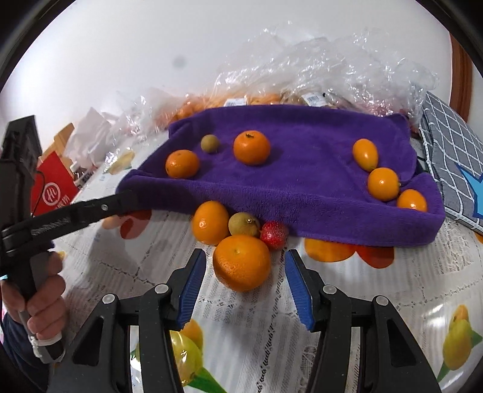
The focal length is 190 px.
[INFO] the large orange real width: 38 mm
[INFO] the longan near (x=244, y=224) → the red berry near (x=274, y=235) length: 24 mm
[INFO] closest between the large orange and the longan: The large orange
